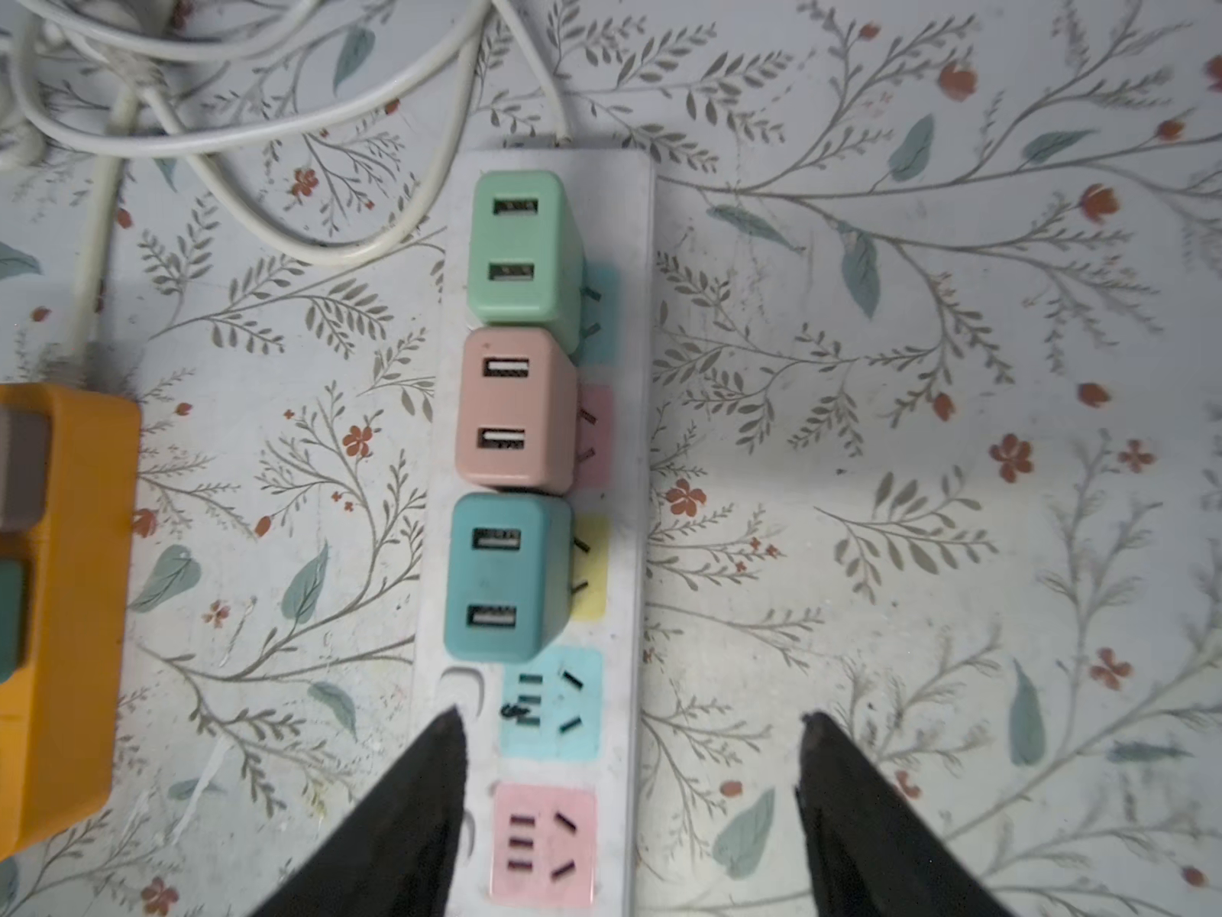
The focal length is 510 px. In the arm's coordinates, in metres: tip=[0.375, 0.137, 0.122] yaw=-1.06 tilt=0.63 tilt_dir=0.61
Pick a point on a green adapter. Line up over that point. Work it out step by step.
Green adapter: at (518, 247)
Where the gripper would land: (647, 645)
Gap right in the image ≈ -0.032 m
Gap up in the image ≈ 0.107 m
Image right, in the arm's axes = (cos(yaw), sin(yaw)) = (cos(-1.06), sin(-1.06)) = (0.489, -0.872)
Image up, in the arm's axes = (-sin(yaw), cos(yaw)) = (0.872, 0.489)
Move = gap right × image right + gap up × image up = -0.032 × (0.489, -0.872) + 0.107 × (0.872, 0.489) = (0.078, 0.080) m
New position = tip + move = (0.375, 0.137) + (0.078, 0.080) = (0.453, 0.217) m
Length of the move = √(0.078² + 0.080²) = 0.112 m
Lined up before the move (within 0.02 m)? 0.112 ≥ 0.02, so no
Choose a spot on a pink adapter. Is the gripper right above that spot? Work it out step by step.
Pink adapter: at (511, 409)
Where the gripper would land: (647, 645)
Gap right in the image ≈ -0.034 m
Gap up in the image ≈ 0.065 m
Image right, in the arm's axes = (cos(yaw), sin(yaw)) = (cos(-1.06), sin(-1.06)) = (0.489, -0.872)
Image up, in the arm's axes = (-sin(yaw), cos(yaw)) = (0.872, 0.489)
Move = gap right × image right + gap up × image up = -0.034 × (0.489, -0.872) + 0.065 × (0.872, 0.489) = (0.040, 0.061) m
New position = tip + move = (0.375, 0.137) + (0.040, 0.061) = (0.415, 0.198) m
Length of the move = √(0.040² + 0.061²) = 0.073 m
Lined up (within 0.02 m)? 0.073 ≥ 0.02, so no
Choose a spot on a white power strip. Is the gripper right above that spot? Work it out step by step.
White power strip: at (632, 476)
Where the gripper would land: (647, 645)
Gap right in the image ≈ -0.005 m
Gap up in the image ≈ 0.053 m
Image right, in the arm's axes = (cos(yaw), sin(yaw)) = (cos(-1.06), sin(-1.06)) = (0.489, -0.872)
Image up, in the arm's axes = (-sin(yaw), cos(yaw)) = (0.872, 0.489)
Move = gap right × image right + gap up × image up = -0.005 × (0.489, -0.872) + 0.053 × (0.872, 0.489) = (0.044, 0.030) m
New position = tip + move = (0.375, 0.137) + (0.044, 0.030) = (0.419, 0.167) m
Length of the move = √(0.044² + 0.030²) = 0.053 m
Lined up (within 0.02 m)? 0.053 ≥ 0.02, so no
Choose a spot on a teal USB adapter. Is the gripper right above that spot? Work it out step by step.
Teal USB adapter: at (503, 575)
Where the gripper would land: (647, 645)
Gap right in the image ≈ -0.035 m
Gap up in the image ≈ 0.025 m
Image right, in the arm's axes = (cos(yaw), sin(yaw)) = (cos(-1.06), sin(-1.06)) = (0.489, -0.872)
Image up, in the arm's axes = (-sin(yaw), cos(yaw)) = (0.872, 0.489)
Move = gap right × image right + gap up × image up = -0.035 × (0.489, -0.872) + 0.025 × (0.872, 0.489) = (0.005, 0.043) m
New position = tip + move = (0.375, 0.137) + (0.005, 0.043) = (0.380, 0.180) m
Length of the move = √(0.005² + 0.043²) = 0.043 m
Lined up (within 0.02 m)? 0.043 ≥ 0.02, so no
